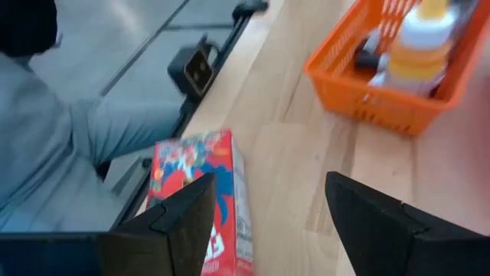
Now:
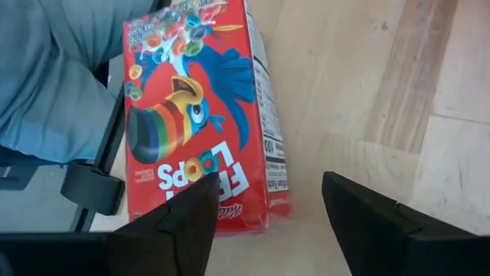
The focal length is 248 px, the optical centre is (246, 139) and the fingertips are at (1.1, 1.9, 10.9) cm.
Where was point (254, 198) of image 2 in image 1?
[227, 259]
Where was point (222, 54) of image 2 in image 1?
[215, 168]
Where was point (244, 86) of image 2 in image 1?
[227, 186]
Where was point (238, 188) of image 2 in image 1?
[217, 252]
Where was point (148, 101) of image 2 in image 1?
[165, 193]
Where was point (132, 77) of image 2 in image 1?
[155, 177]
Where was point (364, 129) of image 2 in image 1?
[306, 221]
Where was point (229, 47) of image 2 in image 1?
[220, 164]
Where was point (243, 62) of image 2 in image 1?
[227, 173]
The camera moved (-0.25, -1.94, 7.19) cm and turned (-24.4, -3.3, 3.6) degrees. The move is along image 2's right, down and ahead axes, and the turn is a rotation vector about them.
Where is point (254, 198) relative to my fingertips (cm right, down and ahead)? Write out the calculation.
Match in image 1: (227, 259)
Lens distortion: small
Without the rotation = (227, 259) rotated by (24.4, 3.3, -3.6) degrees = (246, 145)
Disparity in y = 145 - 198 = -53 px
Pixels from centre = 145 - 139 = 6 px
Depth = (focal length · move down - pixels from centre · move ahead) / disparity = (248 · (-1.94) - 6 · 7.19) / (-53) = (-481.12 - 43.14) / (-53) = -524.26 / (-53) = 9.9 cm
Right of the camera = (x - centre x) · depth / focal length = (254 - 246) · 9.9 / 248 = 0.3 cm
Down from the camera = (y - centre y) · depth / focal length = (198 - 139) · 9.9 / 248 = 2.4 cm
From the fingertips = (right, down, depth) - fingertips = (0.3, 2.4, 9.9) - (1.1, 1.9, 10.9) = (-0.8, 0.5, -1.0) cm
Between the fingers? yes
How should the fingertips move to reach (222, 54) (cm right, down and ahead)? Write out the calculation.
Match in image 1: (215, 168)
Lens distortion: small
Without the rotation = (215, 168) rotated by (24.4, 3.3, -3.6) degrees = (227, 61)
Disparity in y = 61 - 54 = 7 px, too small to triangulate
Estimated depth ≈ 12.2 cm
Right of the camera = (x - centre x) · depth / focal length = (222 - 246) · 12.2 / 248 = -1.2 cm
Down from the camera = (y - centre y) · depth / focal length = (54 - 139) · 12.2 / 248 = -4.2 cm
From the fingertips = (right, down, depth) - fingertips = (-1.2, -4.2, 12.2) - (1.1, 1.9, 10.9) = (-2.3, -6.1, 1.3) cm
Between the fingers? no
